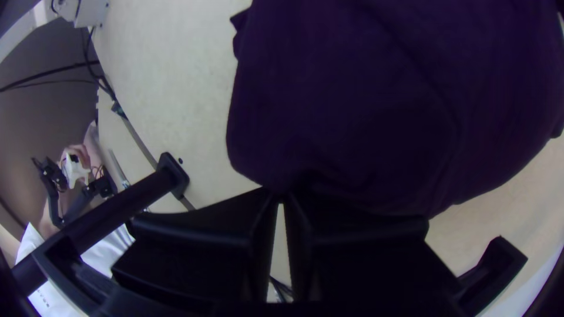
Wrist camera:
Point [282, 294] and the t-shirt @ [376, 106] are 24 cm apart.
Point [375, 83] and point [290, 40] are 5 cm apart.
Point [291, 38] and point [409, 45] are 7 cm apart.
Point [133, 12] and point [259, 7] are 19 cm apart.
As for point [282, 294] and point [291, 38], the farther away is point [282, 294].
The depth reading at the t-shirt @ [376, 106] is 11 cm.
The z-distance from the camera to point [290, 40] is 11 cm.
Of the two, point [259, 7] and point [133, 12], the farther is point [133, 12].
